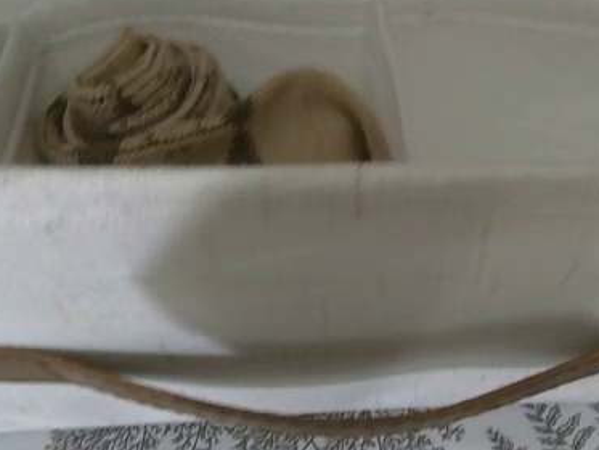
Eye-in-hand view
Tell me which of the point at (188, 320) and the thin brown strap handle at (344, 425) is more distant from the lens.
The thin brown strap handle at (344, 425)

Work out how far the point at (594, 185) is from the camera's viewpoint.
85 mm

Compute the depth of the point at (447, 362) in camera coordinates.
131 mm

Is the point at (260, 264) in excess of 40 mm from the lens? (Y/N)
Y

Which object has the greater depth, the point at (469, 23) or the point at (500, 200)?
The point at (469, 23)

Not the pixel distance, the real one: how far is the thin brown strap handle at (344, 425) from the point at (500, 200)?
70 mm

